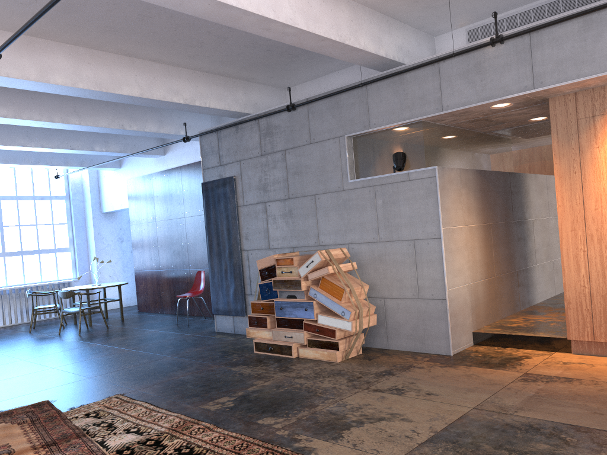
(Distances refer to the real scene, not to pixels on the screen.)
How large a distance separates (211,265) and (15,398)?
361cm

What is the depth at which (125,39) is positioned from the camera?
6190 millimetres

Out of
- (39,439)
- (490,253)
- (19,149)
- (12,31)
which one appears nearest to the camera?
(39,439)

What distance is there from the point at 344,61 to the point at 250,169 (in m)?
2.12

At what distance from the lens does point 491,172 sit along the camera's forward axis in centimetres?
698

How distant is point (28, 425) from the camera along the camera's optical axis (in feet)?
15.2

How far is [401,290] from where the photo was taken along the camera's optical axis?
248 inches

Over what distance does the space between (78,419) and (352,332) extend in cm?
302

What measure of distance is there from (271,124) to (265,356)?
3295 millimetres

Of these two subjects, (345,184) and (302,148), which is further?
(302,148)

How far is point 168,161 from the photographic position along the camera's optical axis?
1130 cm

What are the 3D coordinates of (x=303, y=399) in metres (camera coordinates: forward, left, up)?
(4.80, 0.20, -1.47)

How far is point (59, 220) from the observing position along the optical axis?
1320 cm

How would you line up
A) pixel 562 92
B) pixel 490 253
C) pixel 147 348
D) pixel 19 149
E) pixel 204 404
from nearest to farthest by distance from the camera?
pixel 204 404 → pixel 562 92 → pixel 490 253 → pixel 147 348 → pixel 19 149

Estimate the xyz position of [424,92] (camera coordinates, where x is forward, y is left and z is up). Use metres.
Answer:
(5.94, -1.12, 1.65)

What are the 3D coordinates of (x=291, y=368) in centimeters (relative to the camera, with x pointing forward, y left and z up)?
(596, 39, -147)

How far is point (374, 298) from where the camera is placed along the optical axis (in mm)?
6585

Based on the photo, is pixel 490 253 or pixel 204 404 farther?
pixel 490 253

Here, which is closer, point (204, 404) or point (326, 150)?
point (204, 404)

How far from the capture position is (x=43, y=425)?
460cm

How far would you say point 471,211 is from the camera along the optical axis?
21.3 ft

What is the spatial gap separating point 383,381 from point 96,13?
4.77 m

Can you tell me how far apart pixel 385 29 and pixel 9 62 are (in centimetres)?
418
